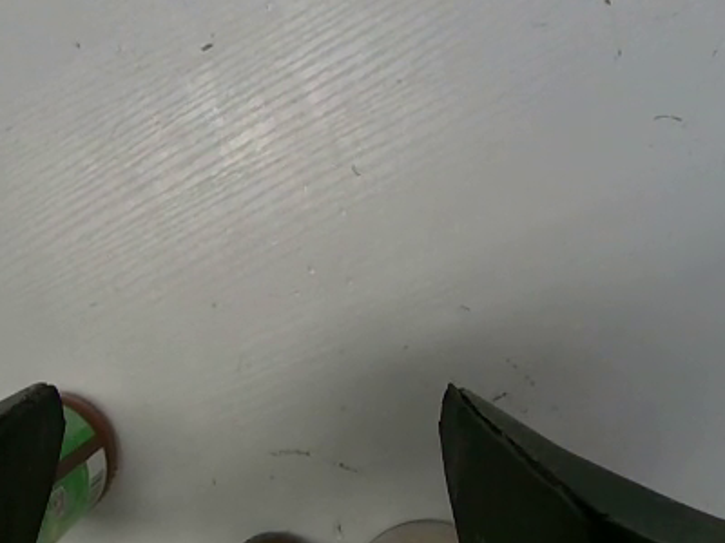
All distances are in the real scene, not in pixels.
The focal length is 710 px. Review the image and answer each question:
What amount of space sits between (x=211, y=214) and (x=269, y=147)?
34mm

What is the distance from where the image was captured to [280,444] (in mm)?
280

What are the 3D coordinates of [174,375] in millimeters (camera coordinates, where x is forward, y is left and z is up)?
(279, 76, -42)

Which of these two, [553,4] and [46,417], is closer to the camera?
[46,417]

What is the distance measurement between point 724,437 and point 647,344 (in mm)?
46

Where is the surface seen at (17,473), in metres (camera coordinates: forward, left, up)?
(0.115, 0.060, -0.035)

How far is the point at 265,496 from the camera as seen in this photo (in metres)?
0.28

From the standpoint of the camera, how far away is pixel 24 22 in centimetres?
27.1

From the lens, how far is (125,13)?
271mm

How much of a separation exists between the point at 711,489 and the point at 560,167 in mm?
135

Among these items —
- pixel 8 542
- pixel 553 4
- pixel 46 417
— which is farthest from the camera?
pixel 553 4

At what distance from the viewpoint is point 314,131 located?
0.27m

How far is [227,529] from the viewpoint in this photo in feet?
0.93

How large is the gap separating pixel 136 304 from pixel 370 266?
95 millimetres

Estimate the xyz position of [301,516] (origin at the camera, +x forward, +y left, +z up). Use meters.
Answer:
(0.282, 0.025, -0.100)

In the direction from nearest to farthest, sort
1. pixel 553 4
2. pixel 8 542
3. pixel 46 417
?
pixel 8 542
pixel 46 417
pixel 553 4

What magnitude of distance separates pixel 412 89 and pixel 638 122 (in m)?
0.08

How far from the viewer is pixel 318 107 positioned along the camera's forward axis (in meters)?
0.27

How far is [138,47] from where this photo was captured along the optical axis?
0.891ft

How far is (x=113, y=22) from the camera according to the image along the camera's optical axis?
27.1cm

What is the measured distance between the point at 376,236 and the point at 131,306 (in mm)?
101

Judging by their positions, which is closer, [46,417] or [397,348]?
[46,417]
